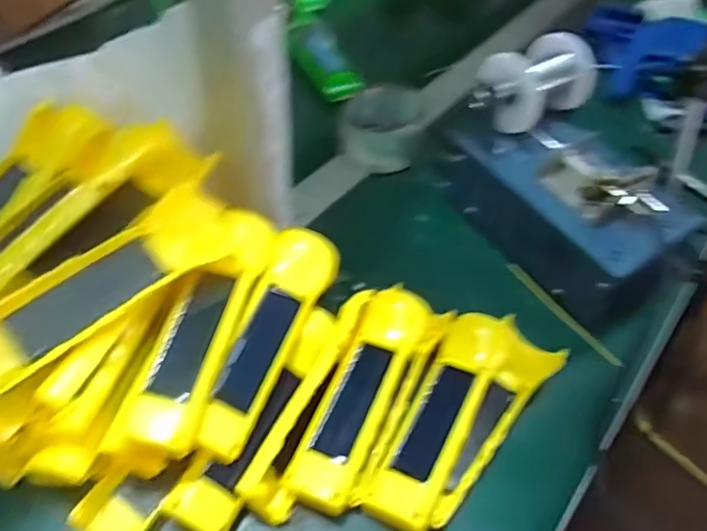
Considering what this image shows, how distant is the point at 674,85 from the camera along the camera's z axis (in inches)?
26.81

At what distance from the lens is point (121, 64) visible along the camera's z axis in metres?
0.430

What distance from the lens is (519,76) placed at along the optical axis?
0.496 metres

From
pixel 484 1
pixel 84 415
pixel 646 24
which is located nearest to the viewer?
pixel 84 415

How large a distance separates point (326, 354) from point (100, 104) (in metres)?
0.252

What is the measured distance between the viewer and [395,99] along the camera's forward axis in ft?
2.045

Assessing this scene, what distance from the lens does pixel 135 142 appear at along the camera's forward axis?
0.401m

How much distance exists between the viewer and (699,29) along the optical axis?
2.305 ft

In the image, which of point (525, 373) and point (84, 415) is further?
point (525, 373)

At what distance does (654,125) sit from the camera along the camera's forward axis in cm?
68.4

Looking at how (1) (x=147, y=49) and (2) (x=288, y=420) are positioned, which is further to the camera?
(1) (x=147, y=49)

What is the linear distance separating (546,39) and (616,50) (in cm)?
27.4

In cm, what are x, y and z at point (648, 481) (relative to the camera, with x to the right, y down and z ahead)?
(90.3, 66.2, 180.0)

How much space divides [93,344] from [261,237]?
0.439 ft

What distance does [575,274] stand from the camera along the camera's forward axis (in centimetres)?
48.0

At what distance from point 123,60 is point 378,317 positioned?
0.877 ft

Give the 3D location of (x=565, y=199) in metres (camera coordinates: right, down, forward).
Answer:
(0.178, -0.056, 0.492)

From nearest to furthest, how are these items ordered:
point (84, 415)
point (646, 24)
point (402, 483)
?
point (84, 415)
point (402, 483)
point (646, 24)

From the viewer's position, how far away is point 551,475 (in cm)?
41.6

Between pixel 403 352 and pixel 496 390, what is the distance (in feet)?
0.248

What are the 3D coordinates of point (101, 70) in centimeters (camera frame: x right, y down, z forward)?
(-18.4, -14.3, 43.1)

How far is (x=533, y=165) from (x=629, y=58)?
319 millimetres

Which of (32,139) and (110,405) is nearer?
(110,405)
